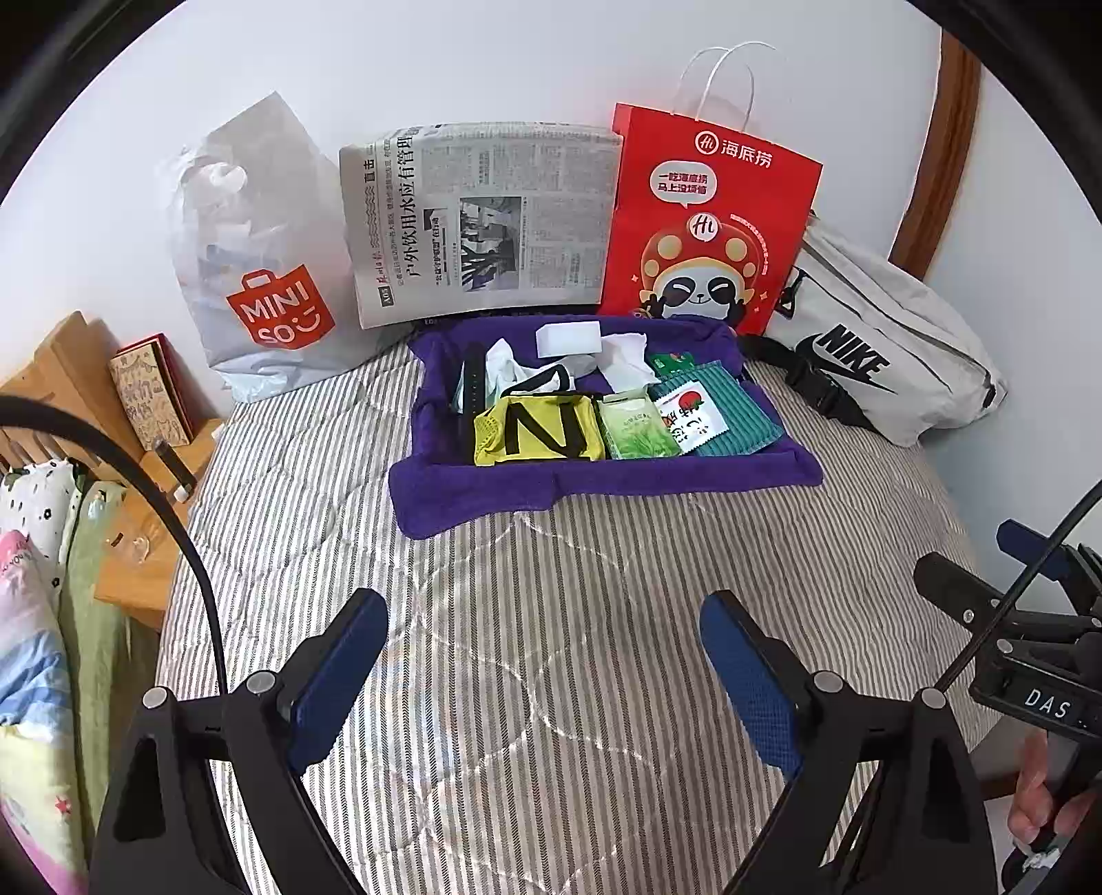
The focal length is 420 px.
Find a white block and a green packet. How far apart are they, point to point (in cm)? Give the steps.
White block: at (569, 339), depth ≈ 36.7 cm
Green packet: at (638, 431), depth ≈ 35.2 cm
Gap across the image ≈ 10.3 cm
Depth gap = 36.7 - 35.2 = 1.5 cm
Total distance = √(gap across the image² + depth gap²) = √(10.3² + 1.5²) = 10.4 cm
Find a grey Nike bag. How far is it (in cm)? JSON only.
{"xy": [882, 345], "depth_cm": 36.7}
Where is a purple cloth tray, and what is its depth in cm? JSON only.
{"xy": [483, 486], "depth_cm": 31.5}
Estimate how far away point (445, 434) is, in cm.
34.7
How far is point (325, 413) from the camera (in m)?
0.391
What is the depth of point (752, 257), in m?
0.392
